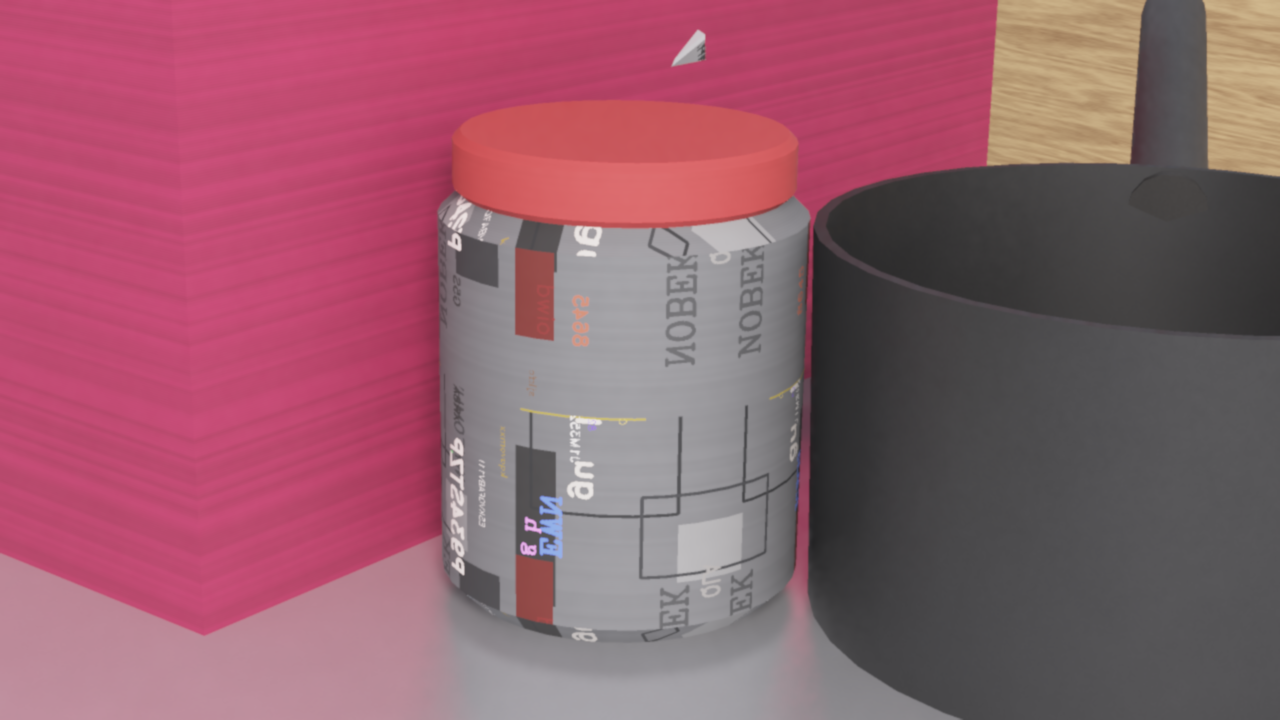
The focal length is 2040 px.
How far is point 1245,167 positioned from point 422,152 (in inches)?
27.90

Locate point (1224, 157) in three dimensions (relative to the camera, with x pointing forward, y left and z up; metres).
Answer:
(1.116, -0.320, 0.111)

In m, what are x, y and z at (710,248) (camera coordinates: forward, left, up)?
(0.455, -0.016, 0.025)

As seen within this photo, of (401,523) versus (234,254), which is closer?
(234,254)

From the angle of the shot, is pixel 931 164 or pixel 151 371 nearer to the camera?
pixel 151 371

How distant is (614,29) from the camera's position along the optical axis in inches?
22.21

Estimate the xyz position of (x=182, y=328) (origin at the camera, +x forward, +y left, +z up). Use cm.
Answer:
(46.3, 10.4, 0.7)

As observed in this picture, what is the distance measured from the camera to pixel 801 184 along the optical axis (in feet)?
2.15

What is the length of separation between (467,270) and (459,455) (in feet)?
0.15

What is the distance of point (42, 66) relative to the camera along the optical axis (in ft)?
1.55

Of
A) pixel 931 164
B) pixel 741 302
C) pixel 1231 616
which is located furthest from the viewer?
pixel 931 164

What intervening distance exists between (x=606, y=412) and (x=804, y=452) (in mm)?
164

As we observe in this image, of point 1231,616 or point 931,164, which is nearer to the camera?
point 1231,616

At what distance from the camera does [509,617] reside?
0.49 metres

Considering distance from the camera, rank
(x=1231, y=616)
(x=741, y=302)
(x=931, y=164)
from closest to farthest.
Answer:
1. (x=1231, y=616)
2. (x=741, y=302)
3. (x=931, y=164)

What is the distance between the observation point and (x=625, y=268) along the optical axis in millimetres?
451

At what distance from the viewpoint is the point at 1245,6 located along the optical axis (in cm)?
108.9

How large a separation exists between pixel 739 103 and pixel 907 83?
0.10m

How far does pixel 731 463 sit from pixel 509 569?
58 mm

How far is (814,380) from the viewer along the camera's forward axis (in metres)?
0.49

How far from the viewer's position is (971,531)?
1.429 feet

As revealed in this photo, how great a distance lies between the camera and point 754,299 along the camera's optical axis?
465mm

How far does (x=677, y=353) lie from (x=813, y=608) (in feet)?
0.27
